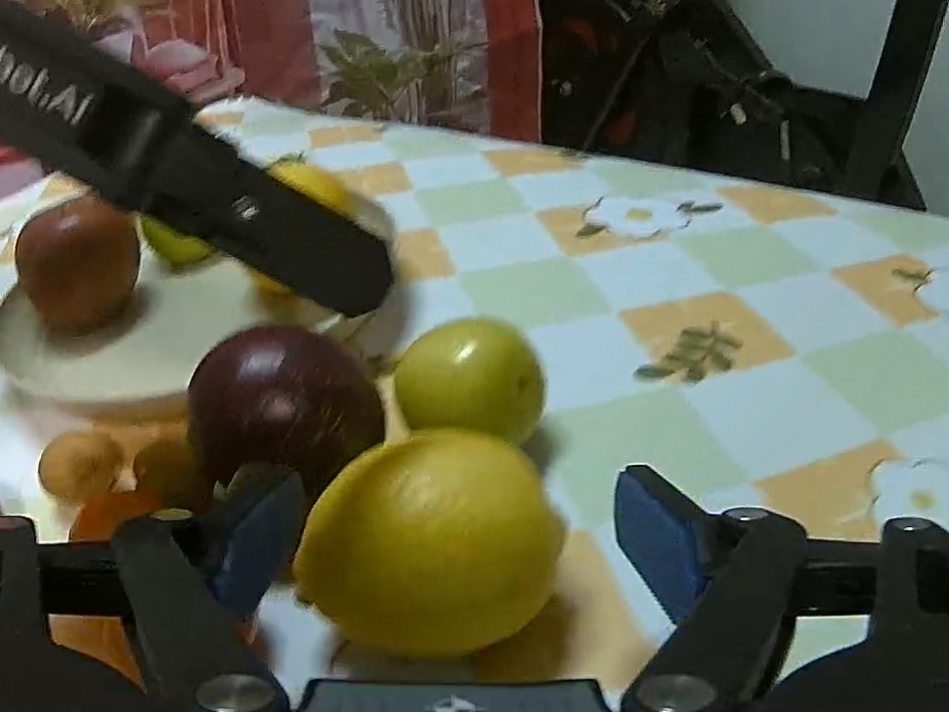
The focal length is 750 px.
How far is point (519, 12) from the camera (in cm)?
113.9
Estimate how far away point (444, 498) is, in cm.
15.3
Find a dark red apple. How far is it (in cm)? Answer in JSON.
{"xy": [283, 406], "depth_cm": 19.1}
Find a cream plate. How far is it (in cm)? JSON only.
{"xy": [58, 361], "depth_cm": 29.9}
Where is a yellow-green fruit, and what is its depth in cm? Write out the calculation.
Location: (471, 382)
Edge pixels: (393, 364), (545, 388)
Size in pixels = √((545 - 393)² + (388 - 364)²) = 154 px
True size ≈ 4.7 cm
Depth = focal length · true size / size in pixels = 750 · 4.7 / 154 = 22.9 cm
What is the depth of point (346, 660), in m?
0.173
